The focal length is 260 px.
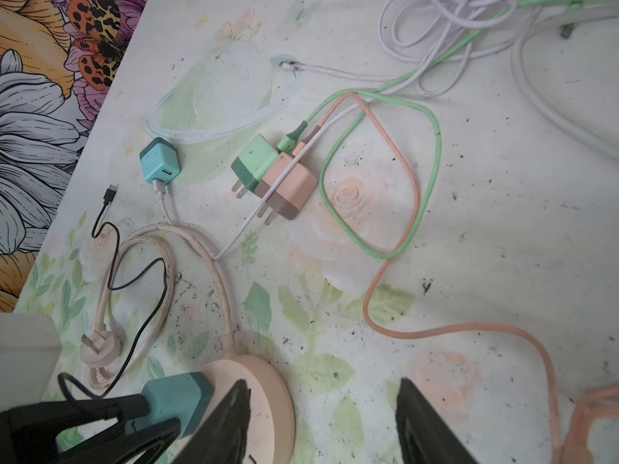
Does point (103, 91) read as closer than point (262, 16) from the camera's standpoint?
No

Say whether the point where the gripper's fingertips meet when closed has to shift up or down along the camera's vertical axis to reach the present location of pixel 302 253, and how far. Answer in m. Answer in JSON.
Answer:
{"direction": "up", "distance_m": 0.036}

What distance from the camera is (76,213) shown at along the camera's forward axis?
0.46 meters

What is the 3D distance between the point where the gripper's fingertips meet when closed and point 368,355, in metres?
0.11

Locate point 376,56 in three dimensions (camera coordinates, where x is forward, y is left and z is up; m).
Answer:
(0.258, -0.066, 0.159)

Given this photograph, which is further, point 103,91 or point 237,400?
point 103,91

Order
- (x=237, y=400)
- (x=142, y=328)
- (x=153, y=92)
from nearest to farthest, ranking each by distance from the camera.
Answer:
(x=237, y=400), (x=142, y=328), (x=153, y=92)

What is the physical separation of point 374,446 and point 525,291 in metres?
0.14

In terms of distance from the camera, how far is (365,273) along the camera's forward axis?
209 millimetres

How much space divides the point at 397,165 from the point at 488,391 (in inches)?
6.51

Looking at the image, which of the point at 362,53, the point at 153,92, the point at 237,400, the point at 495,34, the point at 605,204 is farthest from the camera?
the point at 153,92

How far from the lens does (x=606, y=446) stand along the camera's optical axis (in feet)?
0.41

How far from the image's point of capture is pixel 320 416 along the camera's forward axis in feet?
0.65

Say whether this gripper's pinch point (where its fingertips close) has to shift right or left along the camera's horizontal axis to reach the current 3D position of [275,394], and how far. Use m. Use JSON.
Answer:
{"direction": "left", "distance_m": 0.031}

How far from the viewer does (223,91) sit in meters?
0.36

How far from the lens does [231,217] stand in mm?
294

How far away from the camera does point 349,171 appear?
0.787 feet

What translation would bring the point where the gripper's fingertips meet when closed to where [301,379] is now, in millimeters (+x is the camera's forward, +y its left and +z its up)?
(120, 10, -60)

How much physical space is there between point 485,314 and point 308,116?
232mm

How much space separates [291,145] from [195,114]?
18.7 centimetres

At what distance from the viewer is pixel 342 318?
20.9 centimetres

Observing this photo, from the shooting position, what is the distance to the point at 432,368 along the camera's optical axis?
0.562ft

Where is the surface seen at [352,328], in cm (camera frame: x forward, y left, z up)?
(20.3, -3.5, -7.3)

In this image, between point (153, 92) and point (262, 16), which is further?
point (153, 92)

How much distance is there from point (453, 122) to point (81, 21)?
0.67 meters

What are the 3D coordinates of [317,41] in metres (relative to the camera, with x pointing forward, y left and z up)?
(0.300, -0.009, 0.198)

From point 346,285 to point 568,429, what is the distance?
0.501 ft
